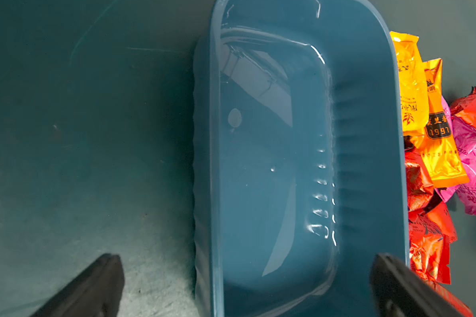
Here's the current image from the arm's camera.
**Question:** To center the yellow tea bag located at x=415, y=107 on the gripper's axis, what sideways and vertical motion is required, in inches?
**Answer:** It's 6.7 in right and 0.9 in down in the gripper's frame.

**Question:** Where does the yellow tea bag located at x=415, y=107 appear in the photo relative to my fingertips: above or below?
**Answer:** In the photo, the yellow tea bag located at x=415, y=107 is above the fingertips.

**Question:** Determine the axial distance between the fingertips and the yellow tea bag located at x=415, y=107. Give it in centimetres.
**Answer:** 18.7 cm along the approach axis.

